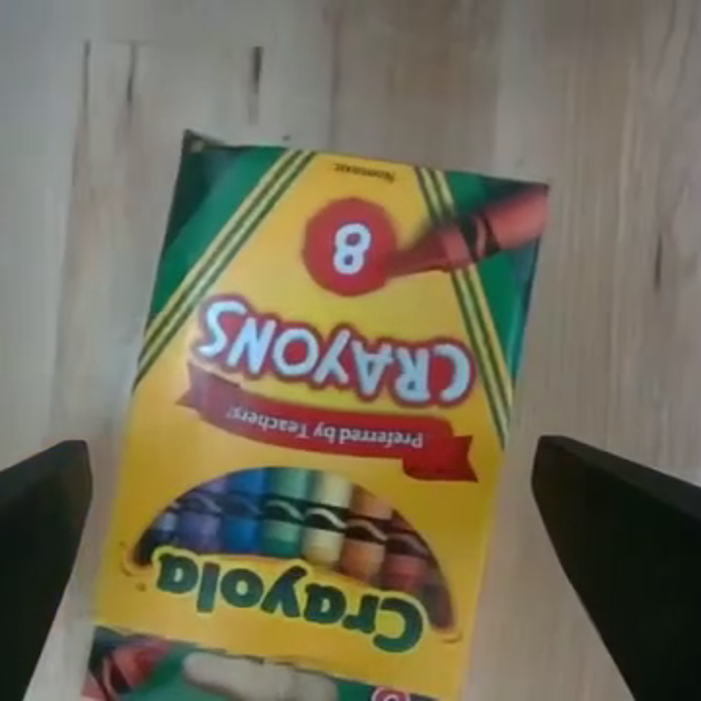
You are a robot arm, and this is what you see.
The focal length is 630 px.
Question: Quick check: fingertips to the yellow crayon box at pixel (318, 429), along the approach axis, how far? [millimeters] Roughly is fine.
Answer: about 9 millimeters

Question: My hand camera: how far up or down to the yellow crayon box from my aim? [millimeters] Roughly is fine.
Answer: 3 millimeters up

